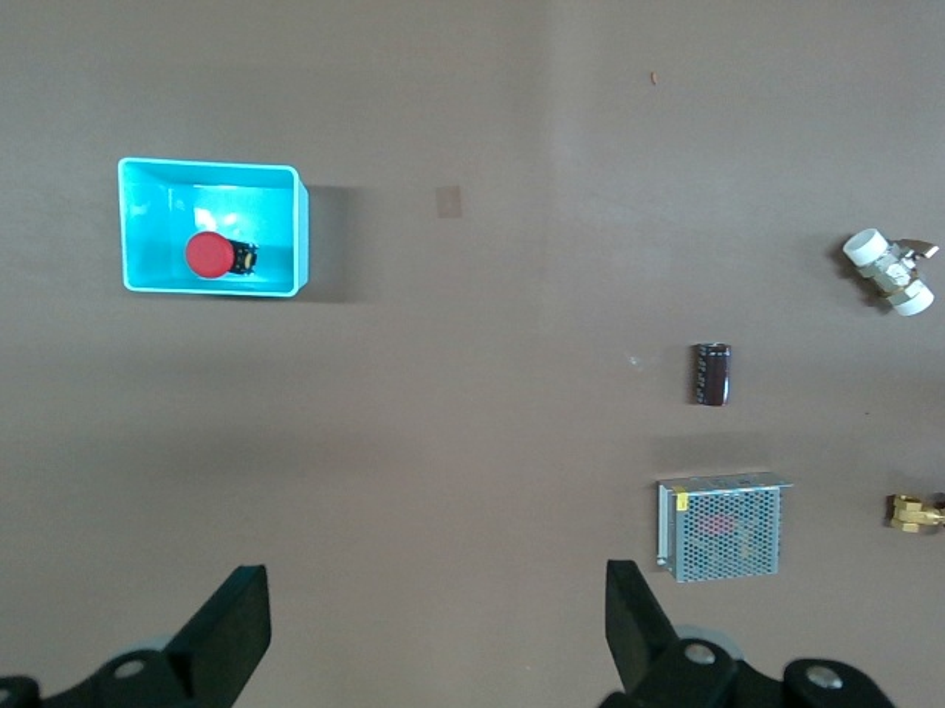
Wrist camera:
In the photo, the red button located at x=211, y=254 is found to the left of the gripper.
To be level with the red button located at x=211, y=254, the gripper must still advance 0.32 m.
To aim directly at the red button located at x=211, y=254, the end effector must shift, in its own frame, up.
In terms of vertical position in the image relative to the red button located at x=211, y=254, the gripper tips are further down.
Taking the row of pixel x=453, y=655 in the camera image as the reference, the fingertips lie above it.
